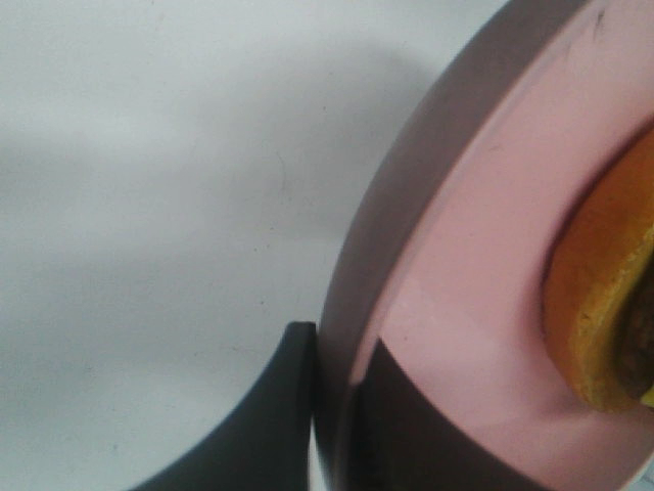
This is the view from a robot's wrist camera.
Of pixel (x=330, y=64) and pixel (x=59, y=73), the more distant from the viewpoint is pixel (x=330, y=64).
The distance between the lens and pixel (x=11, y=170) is 0.191m.
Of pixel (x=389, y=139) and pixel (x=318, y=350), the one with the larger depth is pixel (x=389, y=139).
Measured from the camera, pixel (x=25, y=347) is 0.216m away.
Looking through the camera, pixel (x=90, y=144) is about 0.203m away.
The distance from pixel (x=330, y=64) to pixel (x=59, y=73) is 0.123m.
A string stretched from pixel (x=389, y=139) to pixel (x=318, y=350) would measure 0.217m.
